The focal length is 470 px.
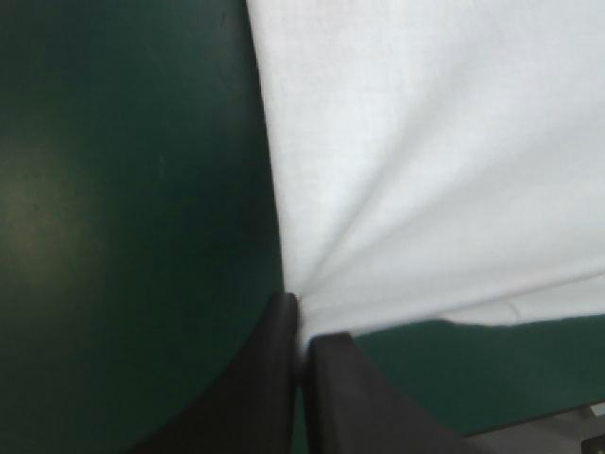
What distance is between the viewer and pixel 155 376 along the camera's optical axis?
21.4 cm

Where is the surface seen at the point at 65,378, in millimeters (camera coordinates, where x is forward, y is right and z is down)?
(208, -102, 77)

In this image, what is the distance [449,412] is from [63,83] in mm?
234

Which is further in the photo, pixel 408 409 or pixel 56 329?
pixel 56 329

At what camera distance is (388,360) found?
22.8 centimetres

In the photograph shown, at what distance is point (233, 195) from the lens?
20.6cm

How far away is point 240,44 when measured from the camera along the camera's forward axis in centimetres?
19.6

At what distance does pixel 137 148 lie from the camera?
7.77 inches

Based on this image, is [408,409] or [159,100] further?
[159,100]

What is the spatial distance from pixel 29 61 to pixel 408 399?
189mm

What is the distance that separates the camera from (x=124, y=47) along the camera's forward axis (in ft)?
0.627

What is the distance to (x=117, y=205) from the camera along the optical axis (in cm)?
20.1

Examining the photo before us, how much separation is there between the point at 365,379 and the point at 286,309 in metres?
0.030

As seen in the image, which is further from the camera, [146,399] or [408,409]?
[146,399]

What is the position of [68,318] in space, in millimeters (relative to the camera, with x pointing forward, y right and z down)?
(204, -99, 50)

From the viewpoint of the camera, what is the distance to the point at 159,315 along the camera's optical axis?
21.0 cm

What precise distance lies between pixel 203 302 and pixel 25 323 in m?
0.074

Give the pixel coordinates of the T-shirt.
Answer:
(425, 162)
